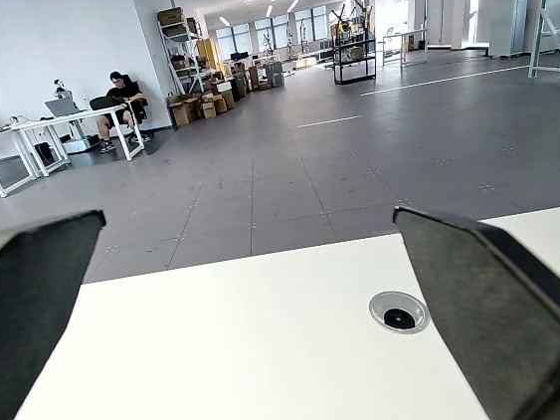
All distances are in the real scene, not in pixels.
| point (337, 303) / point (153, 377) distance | 0.230 meters |
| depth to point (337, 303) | 0.381 meters |
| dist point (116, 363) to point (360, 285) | 0.318 meters |
